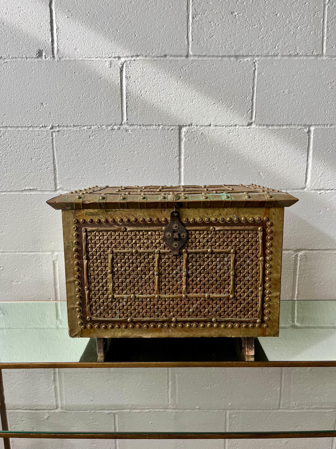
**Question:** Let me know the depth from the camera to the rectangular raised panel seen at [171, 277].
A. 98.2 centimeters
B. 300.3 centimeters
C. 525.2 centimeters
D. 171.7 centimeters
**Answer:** A

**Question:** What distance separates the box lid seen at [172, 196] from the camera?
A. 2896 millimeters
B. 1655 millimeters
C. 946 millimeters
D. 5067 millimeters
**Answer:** C

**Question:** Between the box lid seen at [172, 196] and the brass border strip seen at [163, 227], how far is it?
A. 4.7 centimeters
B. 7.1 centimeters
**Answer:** B

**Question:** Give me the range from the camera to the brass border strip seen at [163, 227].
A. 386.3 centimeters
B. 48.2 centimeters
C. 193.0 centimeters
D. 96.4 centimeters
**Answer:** D

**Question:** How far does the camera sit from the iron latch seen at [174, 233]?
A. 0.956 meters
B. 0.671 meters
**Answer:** A

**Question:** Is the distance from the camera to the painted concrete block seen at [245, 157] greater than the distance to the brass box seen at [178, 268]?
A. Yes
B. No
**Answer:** A

